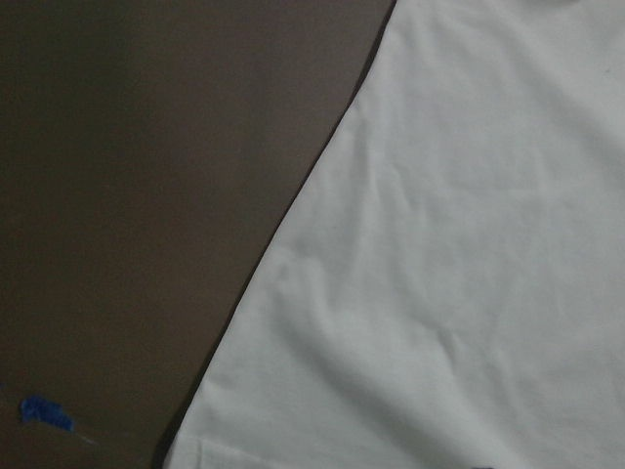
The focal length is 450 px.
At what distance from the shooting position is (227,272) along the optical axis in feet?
0.725

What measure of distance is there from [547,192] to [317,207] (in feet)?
0.413

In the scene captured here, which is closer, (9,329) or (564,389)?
(9,329)

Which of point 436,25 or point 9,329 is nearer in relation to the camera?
point 9,329

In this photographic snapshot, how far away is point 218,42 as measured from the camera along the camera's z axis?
220mm

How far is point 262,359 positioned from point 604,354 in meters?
0.186

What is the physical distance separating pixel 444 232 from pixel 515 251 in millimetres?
40

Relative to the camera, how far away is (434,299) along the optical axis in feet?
0.767

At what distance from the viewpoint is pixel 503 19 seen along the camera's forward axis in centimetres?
24.4

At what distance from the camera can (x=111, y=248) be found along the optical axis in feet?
0.696

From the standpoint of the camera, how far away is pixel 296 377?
22.4 centimetres

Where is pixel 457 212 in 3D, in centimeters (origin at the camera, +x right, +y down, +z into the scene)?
(7.5, -1.3, 23.7)

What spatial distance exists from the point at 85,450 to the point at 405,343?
160 mm

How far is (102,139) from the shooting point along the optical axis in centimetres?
21.2

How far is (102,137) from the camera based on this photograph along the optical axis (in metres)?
0.212

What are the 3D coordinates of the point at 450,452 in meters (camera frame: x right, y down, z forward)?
(0.069, 0.109, 0.228)

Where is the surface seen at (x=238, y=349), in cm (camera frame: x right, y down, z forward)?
(-3.6, 5.4, 22.0)

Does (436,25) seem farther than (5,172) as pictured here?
Yes

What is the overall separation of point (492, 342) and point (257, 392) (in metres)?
0.123

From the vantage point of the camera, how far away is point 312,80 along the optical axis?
0.228 meters

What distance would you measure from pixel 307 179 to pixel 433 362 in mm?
113
